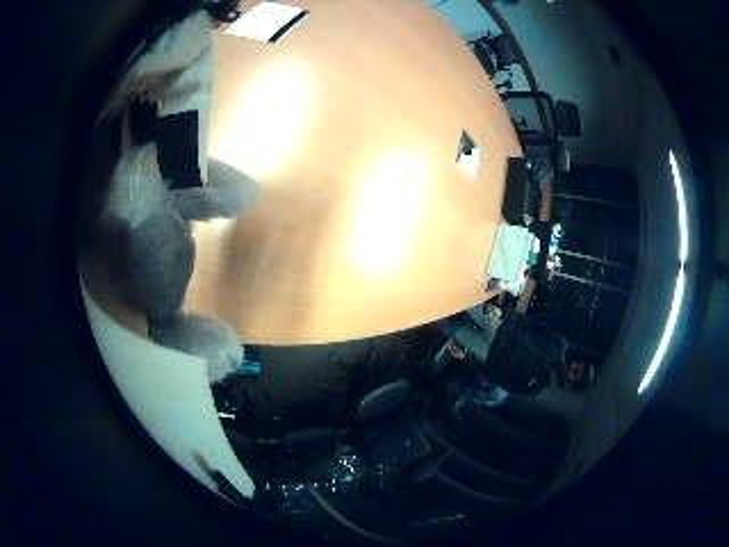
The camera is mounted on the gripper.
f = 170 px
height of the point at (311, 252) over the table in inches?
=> 0.0 inches.
